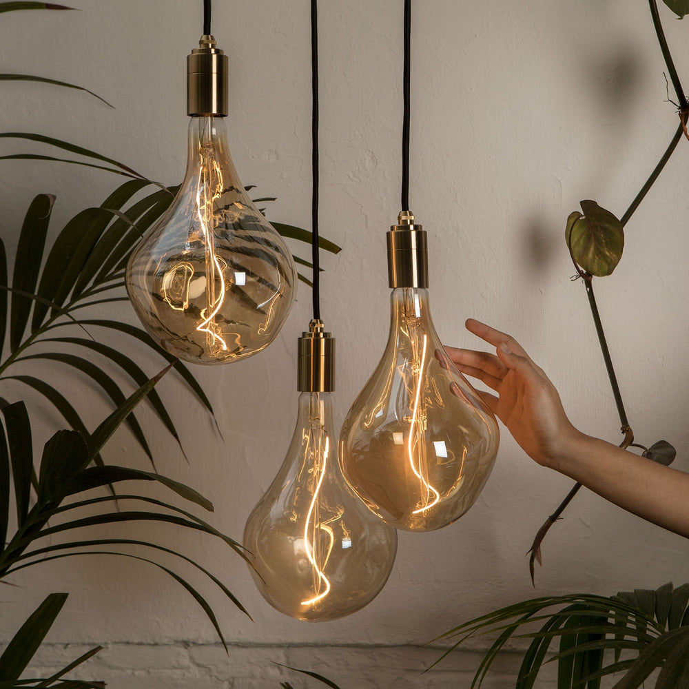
depth to the bulb filament located at 209,240: 34.2 in.
camera-to-glowing light bulb located at 211,246 distance: 34.1 in.
depth of point 548,424: 49.7 in.
the brass lamp holder located at 207,80 distance to camera: 35.6 in.
the brass lamp holder located at 207,80 → point 548,424 length: 24.9 in.
point 164,331 depth estimate: 35.0 in.
point 624,484 depth value: 49.5 in.
point 206,182 observed depth: 35.4 in.
